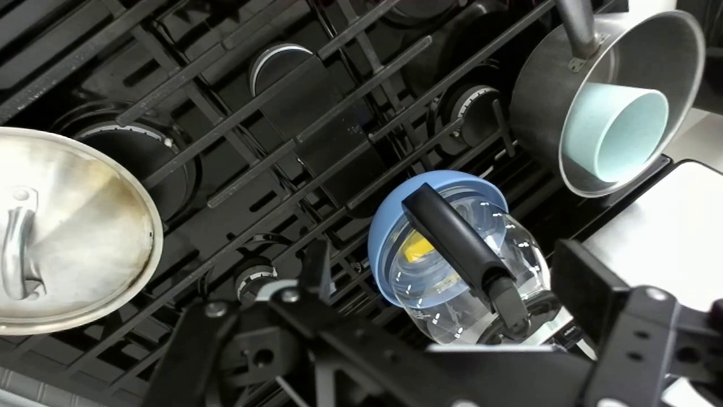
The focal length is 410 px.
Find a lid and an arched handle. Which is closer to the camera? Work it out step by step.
Lid: at (81, 229), depth ≈ 34.1 cm
Arched handle: at (24, 286), depth ≈ 30.1 cm
Depths: 30.1 < 34.1
Closer: arched handle
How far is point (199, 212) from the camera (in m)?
0.430
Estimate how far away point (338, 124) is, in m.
0.425
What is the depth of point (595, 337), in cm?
13.3
